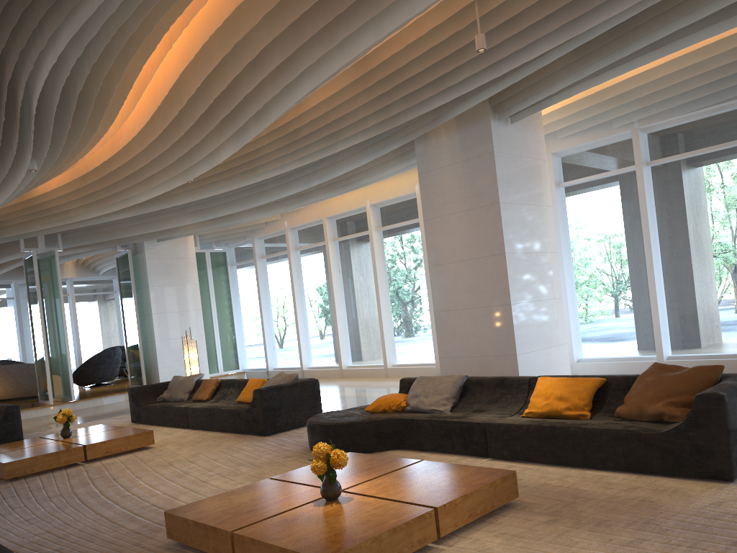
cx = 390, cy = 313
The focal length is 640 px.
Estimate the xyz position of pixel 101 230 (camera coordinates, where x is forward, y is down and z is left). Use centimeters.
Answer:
(1330, -174, 603)

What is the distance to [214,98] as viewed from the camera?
6.67 m

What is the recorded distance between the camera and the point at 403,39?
6.32m

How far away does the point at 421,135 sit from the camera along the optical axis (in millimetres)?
8556

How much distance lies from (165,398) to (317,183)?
4164 millimetres

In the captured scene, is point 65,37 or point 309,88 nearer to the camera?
point 65,37

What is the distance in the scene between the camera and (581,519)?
369cm

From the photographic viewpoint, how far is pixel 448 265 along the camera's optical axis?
841 centimetres

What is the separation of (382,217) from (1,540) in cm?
942

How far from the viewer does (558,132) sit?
978 centimetres

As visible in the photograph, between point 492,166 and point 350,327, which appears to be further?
point 350,327

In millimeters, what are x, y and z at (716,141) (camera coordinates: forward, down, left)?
(8492, -2286, -4336)

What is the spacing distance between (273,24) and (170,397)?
6.40 m

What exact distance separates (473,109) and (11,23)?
5012mm

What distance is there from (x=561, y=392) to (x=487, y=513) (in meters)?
1.71

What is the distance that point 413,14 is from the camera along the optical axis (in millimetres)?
4751

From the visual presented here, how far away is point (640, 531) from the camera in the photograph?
3.42 meters

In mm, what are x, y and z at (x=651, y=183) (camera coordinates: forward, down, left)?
(9125, -1849, -3733)

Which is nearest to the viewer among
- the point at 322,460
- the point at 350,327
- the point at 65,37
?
the point at 322,460

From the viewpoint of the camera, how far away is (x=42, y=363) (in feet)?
43.9

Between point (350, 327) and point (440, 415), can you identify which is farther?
point (350, 327)

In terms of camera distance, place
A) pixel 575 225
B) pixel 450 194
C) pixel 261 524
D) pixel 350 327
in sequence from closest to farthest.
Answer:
1. pixel 261 524
2. pixel 450 194
3. pixel 575 225
4. pixel 350 327

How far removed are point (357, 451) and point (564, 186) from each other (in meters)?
6.05
